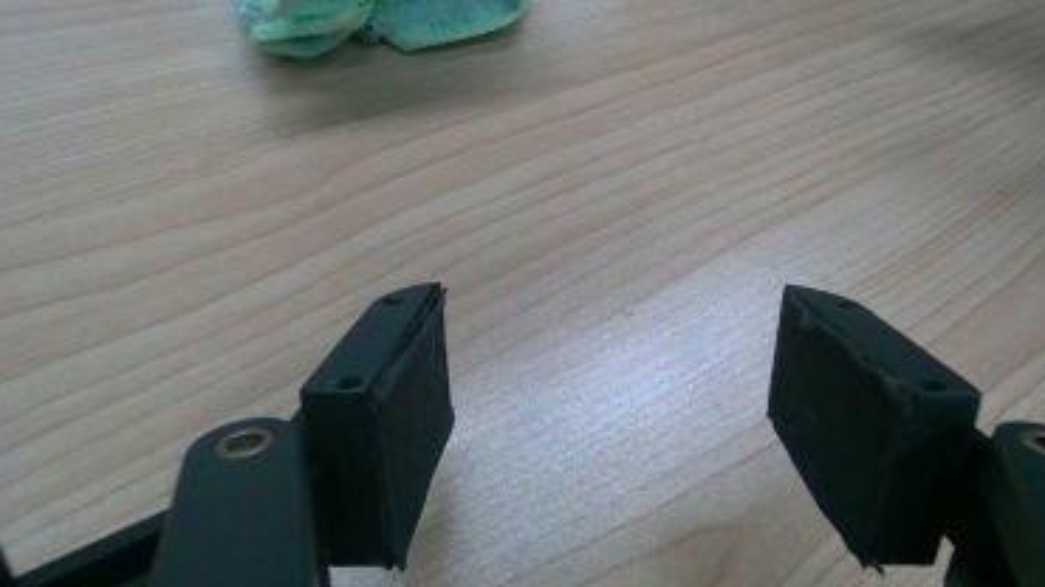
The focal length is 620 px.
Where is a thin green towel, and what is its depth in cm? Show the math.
Position in the image: (300, 29)
Opposite edges: (247, 29), (498, 29)
Size in the image = 498 − 247 = 251 px
Physical size ≈ 7.2 cm
Distance = focal length × physical size ÷ size in the image = 620 × 7.2 ÷ 251 = 17.8 cm
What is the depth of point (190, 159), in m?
0.157
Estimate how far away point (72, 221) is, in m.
0.142
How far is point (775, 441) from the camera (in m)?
0.135
